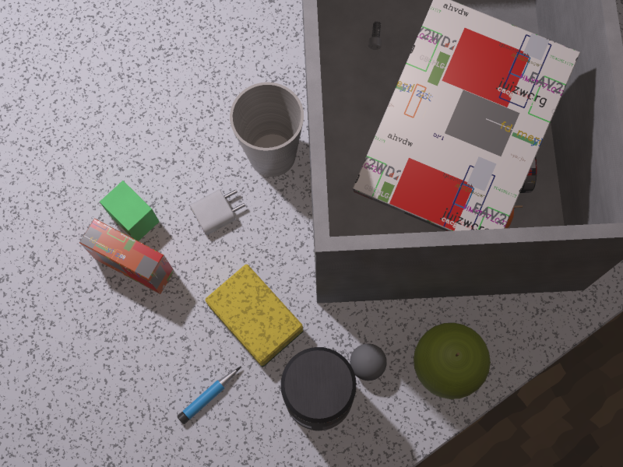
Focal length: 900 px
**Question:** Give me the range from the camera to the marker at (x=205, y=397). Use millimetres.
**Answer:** 967 mm

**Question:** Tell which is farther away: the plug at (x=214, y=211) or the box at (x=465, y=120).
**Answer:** The plug

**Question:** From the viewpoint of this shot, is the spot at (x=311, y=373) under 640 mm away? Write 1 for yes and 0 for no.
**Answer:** 0

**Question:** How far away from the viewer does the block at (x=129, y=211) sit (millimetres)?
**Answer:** 990 mm

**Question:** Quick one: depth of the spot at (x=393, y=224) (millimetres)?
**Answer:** 1030 mm

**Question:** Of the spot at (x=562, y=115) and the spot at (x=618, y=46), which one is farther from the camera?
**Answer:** The spot at (x=562, y=115)

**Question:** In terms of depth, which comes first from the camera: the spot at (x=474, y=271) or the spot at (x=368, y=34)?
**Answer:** The spot at (x=474, y=271)

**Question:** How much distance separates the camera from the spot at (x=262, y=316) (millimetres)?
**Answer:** 971 mm

